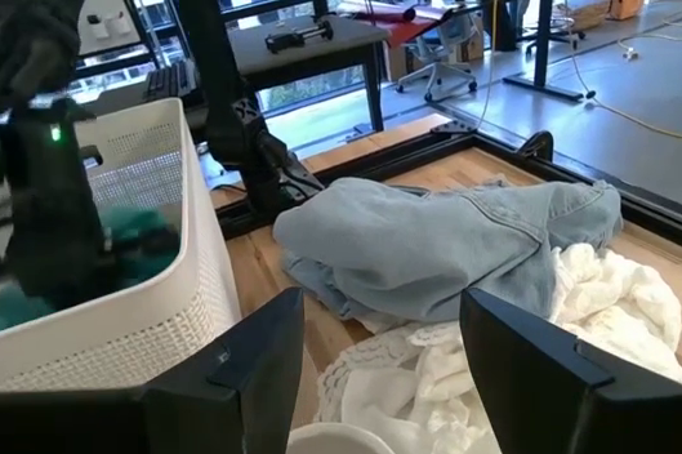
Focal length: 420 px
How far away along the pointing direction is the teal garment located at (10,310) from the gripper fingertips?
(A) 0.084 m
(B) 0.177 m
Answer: (B) 0.177 m
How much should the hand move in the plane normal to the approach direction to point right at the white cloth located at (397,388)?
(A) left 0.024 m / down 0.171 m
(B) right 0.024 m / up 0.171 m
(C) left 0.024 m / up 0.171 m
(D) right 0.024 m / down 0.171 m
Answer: (D) right 0.024 m / down 0.171 m
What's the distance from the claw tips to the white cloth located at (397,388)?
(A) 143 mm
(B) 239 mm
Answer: (B) 239 mm
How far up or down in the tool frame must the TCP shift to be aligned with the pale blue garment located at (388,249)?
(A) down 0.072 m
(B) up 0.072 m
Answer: (A) down 0.072 m
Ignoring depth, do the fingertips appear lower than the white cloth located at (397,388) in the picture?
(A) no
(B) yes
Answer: (A) no
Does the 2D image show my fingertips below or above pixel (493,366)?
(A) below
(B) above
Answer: (B) above
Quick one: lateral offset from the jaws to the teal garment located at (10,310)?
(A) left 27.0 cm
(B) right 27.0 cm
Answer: (A) left 27.0 cm
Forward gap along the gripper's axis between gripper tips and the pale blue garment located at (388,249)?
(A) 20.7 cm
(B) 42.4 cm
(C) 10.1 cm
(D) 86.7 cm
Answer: (A) 20.7 cm
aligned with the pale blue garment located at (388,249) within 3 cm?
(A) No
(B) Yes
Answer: (A) No
